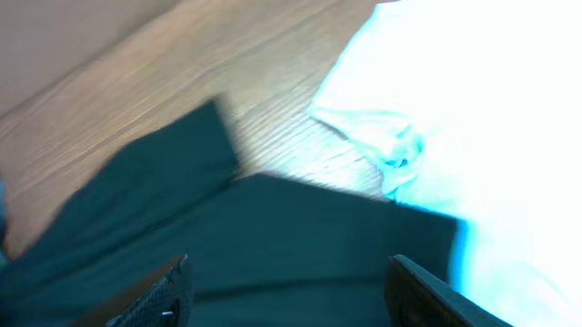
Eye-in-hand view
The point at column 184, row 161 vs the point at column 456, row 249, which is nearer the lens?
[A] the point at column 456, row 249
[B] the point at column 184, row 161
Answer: A
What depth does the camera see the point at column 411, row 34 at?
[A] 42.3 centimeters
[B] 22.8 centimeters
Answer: A
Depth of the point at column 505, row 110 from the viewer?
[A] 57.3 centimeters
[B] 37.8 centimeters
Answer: B
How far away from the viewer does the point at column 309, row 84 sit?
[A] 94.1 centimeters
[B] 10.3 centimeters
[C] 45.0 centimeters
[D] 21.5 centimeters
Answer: C
